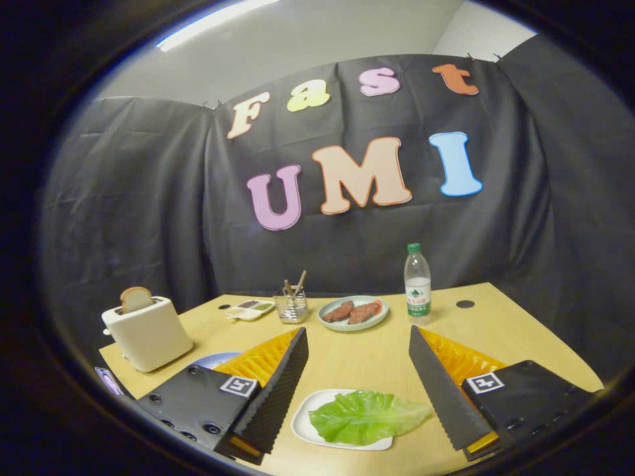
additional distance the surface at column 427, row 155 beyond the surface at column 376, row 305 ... 13.9 centimetres.
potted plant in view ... No.
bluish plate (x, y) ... column 215, row 359
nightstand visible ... No.
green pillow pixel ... Not found.
